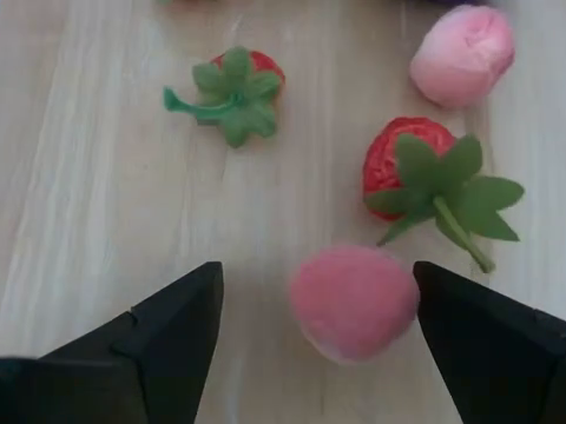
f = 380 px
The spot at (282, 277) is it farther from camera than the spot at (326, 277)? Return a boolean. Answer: true
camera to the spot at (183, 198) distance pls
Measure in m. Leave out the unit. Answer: 0.118
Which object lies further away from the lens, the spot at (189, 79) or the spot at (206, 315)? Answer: spot at (189, 79)
